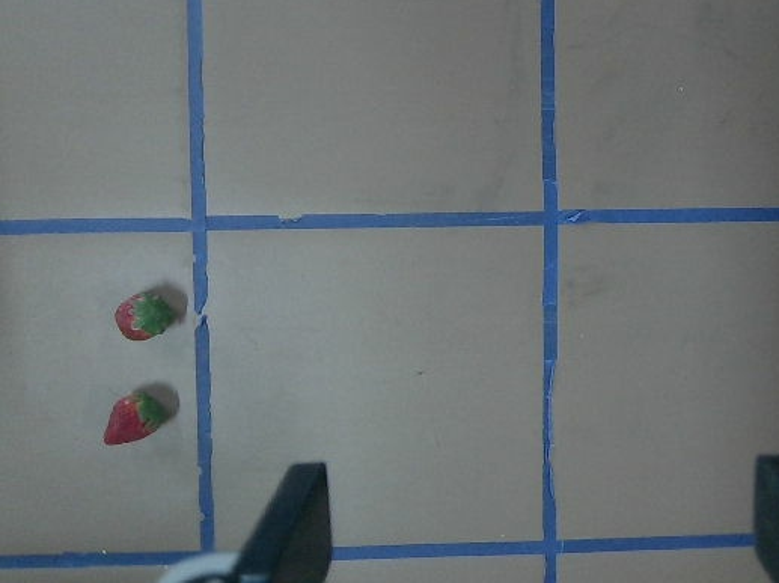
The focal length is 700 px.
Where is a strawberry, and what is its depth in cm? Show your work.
Location: (139, 413)
Opposite edges: (114, 405), (145, 436)
Size in the image = sqrt((145 - 114)**2 + (436 - 405)**2) = 44 px
Real size ~ 3.0 cm
Distance = focal length * real size / size in the image = 700 * 3.0 / 44 = 47.7 cm
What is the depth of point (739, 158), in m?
0.499
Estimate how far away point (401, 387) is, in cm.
49.5
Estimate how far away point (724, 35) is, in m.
0.494
